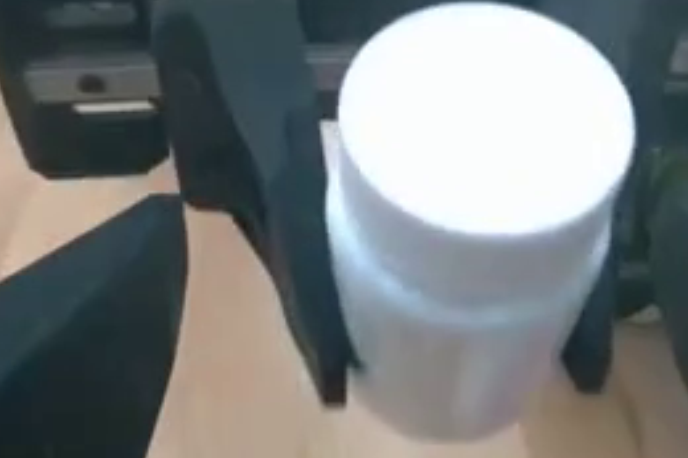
Report the depth value at the bottle cap @ (488, 131).
A. 10.2 centimeters B. 19.9 centimeters
Answer:
A
Quick check: width of the bottle cap @ (488, 131)?
A. 5.0 centimeters B. 2.3 centimeters C. 3.4 centimeters D. 1.5 centimeters
Answer:
C
